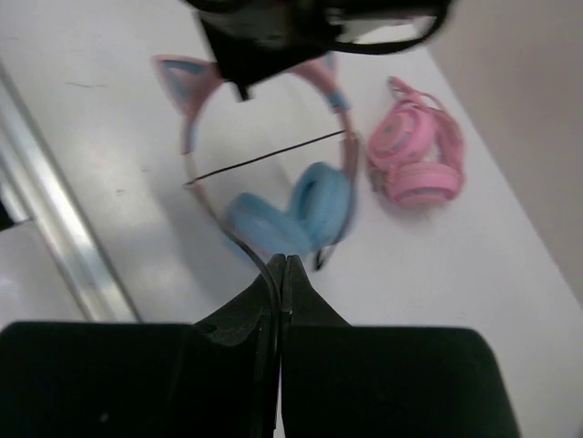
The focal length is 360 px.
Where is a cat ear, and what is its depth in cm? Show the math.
Location: (185, 77)
Edges: (166, 90), (197, 59)
Apparent span = √((197 − 166)² + (90 − 59)²) = 44 px
Actual span ≈ 3.8 cm
Distance from the camera = focal length × actual span ÷ apparent span = 360 × 3.8 ÷ 44 = 31.1 cm
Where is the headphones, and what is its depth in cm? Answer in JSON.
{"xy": [412, 182], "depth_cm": 50.6}
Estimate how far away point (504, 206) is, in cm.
69.9
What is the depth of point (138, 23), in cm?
48.1
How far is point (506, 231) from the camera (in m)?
0.682
